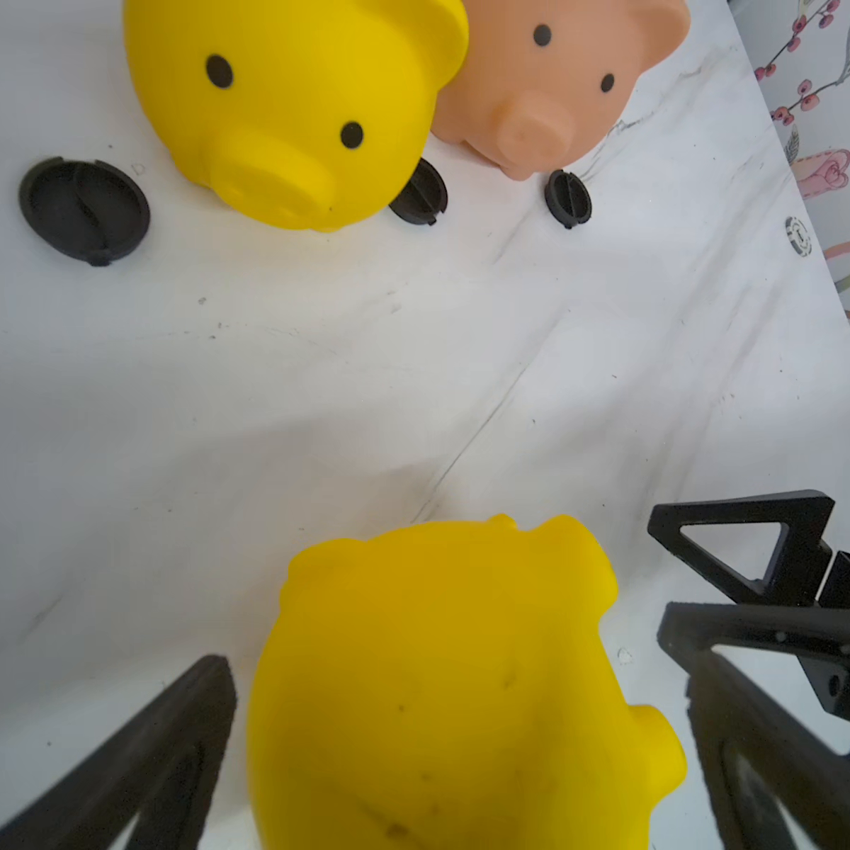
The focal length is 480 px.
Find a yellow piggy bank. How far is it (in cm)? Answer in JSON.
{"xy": [287, 93], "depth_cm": 13.1}
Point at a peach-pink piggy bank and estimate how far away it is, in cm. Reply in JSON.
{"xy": [533, 101], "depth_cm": 20.8}
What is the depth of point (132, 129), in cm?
18.2
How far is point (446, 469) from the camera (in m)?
0.22
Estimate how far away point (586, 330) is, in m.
0.29
